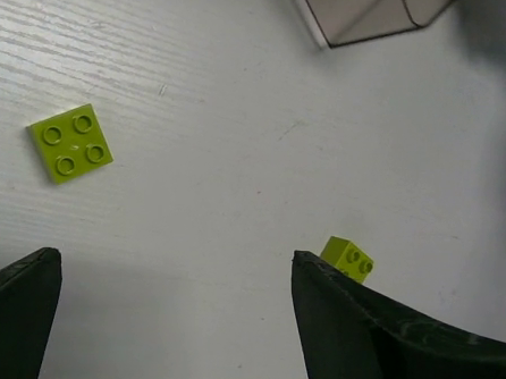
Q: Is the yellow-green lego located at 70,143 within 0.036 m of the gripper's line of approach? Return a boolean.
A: False
